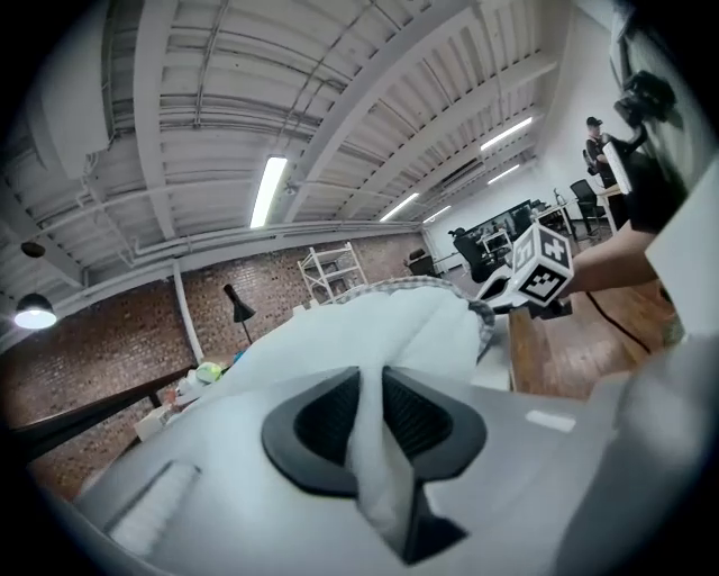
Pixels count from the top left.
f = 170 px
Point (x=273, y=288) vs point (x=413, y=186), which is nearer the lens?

Point (x=273, y=288)

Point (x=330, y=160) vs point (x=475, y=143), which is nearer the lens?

Point (x=330, y=160)

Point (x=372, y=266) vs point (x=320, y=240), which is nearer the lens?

Point (x=320, y=240)

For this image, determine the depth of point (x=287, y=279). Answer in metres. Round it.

3.0 m

